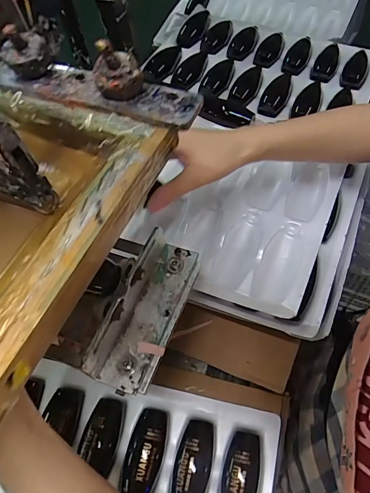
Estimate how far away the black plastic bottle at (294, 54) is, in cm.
65.3
